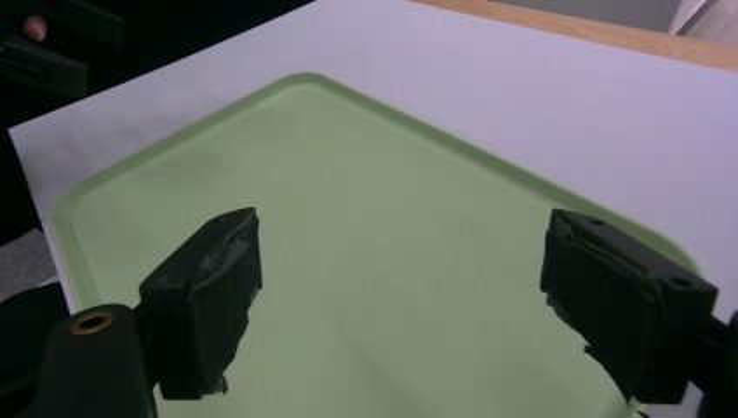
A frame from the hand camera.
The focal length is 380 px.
Of pixel (538, 58) and pixel (430, 357), which one is farther from the camera?

pixel (538, 58)

Of pixel (284, 80) and pixel (422, 175), which one is farther from the camera?

pixel (284, 80)

Find the depth of pixel (159, 138). Give it in centimetres.

37.0 cm

Pixel (684, 58) is how far from pixel (430, 357)? Give it in centimetres.

40.9 cm

Tell me the distance from the viewpoint to pixel (199, 110). Give it in centimetres.

39.6 cm

